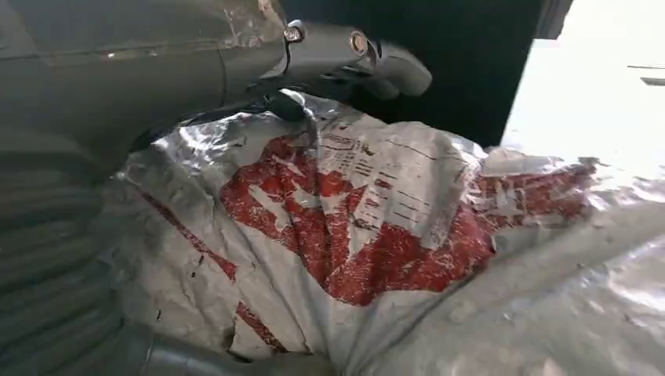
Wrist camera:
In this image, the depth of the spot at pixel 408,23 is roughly 16.5 centimetres.
